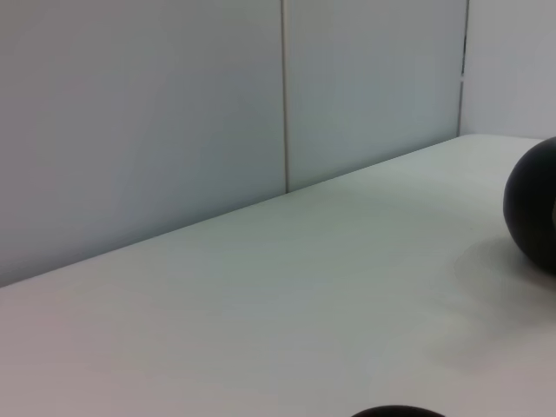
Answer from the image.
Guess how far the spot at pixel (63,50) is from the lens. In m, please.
0.385 m.

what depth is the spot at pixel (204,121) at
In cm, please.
48.5 cm.

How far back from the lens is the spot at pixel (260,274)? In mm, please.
386 mm.

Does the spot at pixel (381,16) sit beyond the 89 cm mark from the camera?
No.

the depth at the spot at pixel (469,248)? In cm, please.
41.1 cm.

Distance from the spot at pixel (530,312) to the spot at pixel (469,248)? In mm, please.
99 mm.

